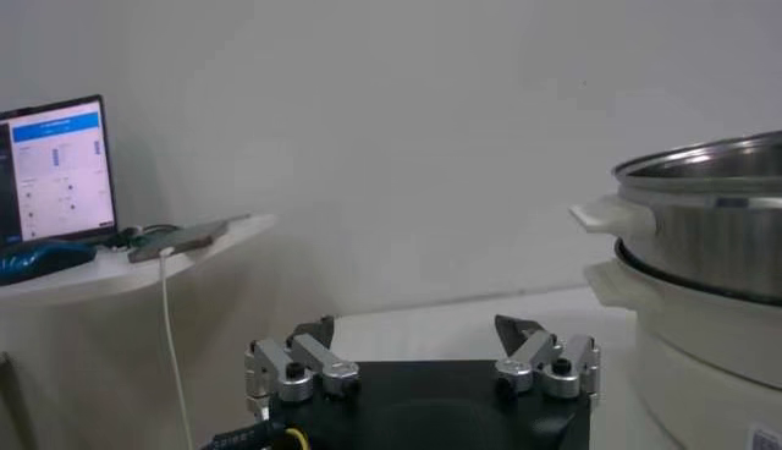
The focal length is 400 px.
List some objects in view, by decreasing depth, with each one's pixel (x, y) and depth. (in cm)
laptop: [56, 181], 69.2 cm
gray flat device: [203, 235], 44.1 cm
blue computer mouse: [20, 263], 41.7 cm
stainless steel steamer pot: [709, 217], 24.1 cm

